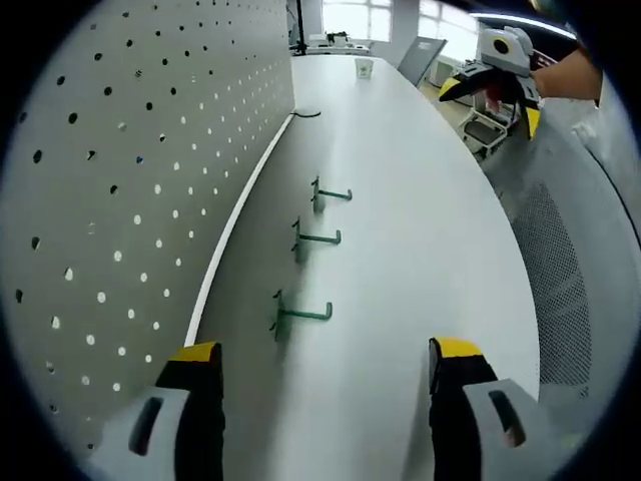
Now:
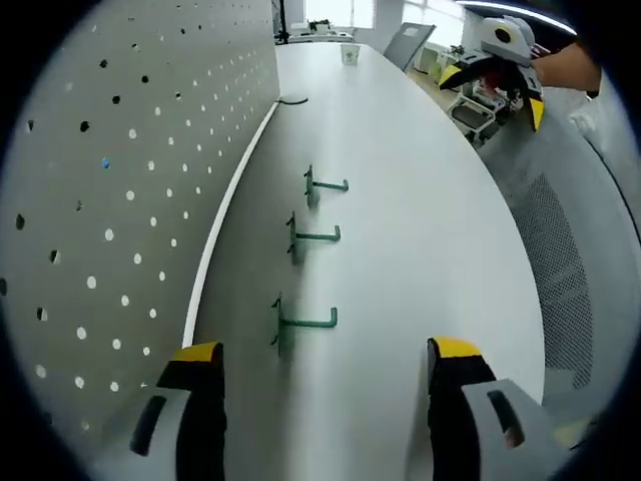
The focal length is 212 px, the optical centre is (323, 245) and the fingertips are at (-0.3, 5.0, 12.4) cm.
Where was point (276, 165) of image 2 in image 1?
[287, 176]
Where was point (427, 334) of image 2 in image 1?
[427, 335]
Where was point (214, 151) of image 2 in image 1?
[231, 158]
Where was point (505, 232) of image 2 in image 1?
[503, 242]
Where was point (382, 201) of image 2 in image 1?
[382, 210]
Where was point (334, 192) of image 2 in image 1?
[338, 201]
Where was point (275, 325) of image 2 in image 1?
[274, 313]
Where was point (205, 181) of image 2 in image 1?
[222, 185]
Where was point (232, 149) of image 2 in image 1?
[247, 158]
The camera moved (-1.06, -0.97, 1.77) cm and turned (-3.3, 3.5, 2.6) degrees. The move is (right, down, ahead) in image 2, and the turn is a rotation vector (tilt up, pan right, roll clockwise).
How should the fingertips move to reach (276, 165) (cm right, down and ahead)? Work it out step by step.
Match in image 1: (287, 176)
Lens distortion: small
Without the rotation = (287, 176) rotated by (3.3, -3.5, -2.6) degrees = (269, 163)
Shift in x = 269 - 276 = -7 px, too small to triangulate
Depth ≈ 23.2 cm
Right of the camera ≈ -5.5 cm
Down from the camera ≈ -9.3 cm
Offset = (right, down, depth) - fingertips = (-5.5, -9.3, 23.2) - (-0.3, 5.0, 12.4) = (-5.2, -14.3, 10.8) cm
Between the fingers? no
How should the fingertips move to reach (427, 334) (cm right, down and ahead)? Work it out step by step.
Match in image 1: (427, 335)
Lens distortion: too large to triangulate
Depth ≈ 13.9 cm
Right of the camera ≈ 8.0 cm
Down from the camera ≈ 6.8 cm
Offset = (right, down, depth) - fingertips = (8.0, 6.8, 13.9) - (-0.3, 5.0, 12.4) = (8.3, 1.8, 1.5) cm
Between the fingers? no
